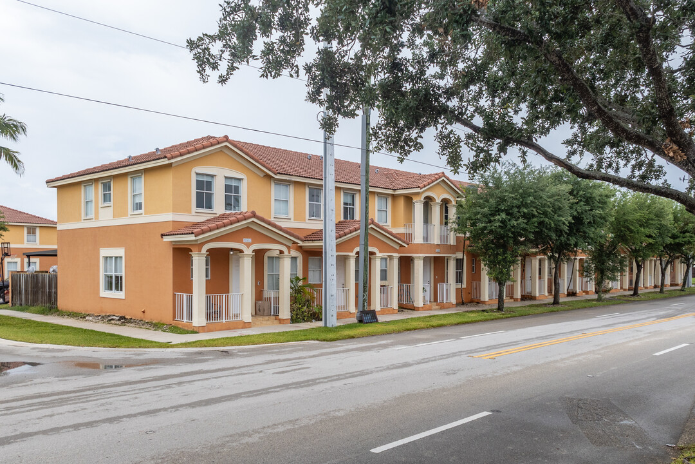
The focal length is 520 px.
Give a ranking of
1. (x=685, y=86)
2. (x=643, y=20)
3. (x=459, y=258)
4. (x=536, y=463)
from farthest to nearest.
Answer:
(x=459, y=258) > (x=685, y=86) > (x=643, y=20) > (x=536, y=463)

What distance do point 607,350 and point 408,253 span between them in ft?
44.1

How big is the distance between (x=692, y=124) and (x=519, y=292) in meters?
26.7

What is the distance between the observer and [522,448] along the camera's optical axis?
6578mm

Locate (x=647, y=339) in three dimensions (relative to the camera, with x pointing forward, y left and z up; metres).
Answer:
(16.81, -9.66, -3.45)

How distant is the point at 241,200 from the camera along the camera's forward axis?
21094 millimetres

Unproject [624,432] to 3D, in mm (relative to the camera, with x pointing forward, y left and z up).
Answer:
(7441, -3946, -2855)

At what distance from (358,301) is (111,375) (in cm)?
1115

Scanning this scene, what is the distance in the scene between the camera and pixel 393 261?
25375mm

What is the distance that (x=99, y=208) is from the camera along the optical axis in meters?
22.1

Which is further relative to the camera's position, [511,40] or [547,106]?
[547,106]

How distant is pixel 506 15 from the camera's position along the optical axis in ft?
24.3

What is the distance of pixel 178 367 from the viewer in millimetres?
11922

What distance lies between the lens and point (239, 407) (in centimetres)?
823

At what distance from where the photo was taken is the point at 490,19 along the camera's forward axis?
24.3 ft

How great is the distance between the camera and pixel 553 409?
843 cm

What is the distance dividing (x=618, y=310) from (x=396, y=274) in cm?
1299

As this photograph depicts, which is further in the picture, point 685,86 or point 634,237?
point 634,237

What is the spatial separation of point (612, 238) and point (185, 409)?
110ft

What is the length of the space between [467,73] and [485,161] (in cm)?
178

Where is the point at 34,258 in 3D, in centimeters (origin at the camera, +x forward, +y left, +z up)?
(4553, 2729, -233)

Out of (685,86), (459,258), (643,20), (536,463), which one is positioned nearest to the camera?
(536,463)
